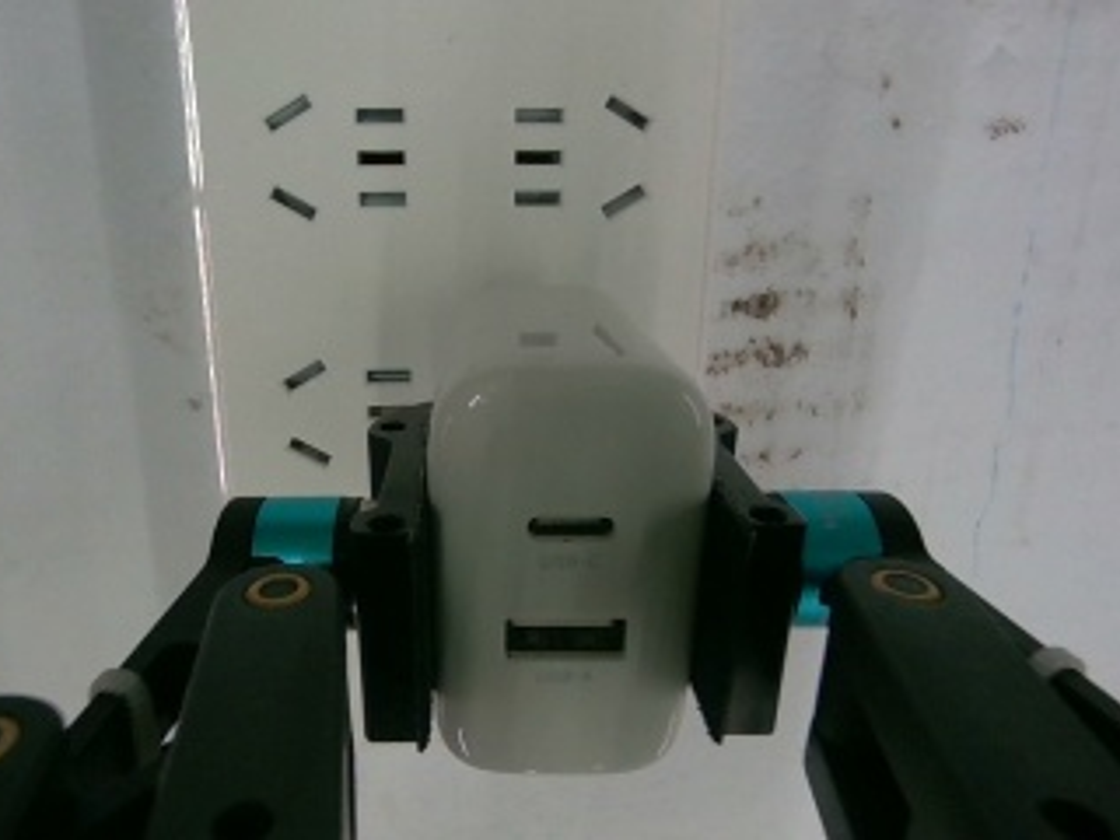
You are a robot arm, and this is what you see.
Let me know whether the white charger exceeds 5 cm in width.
Nope
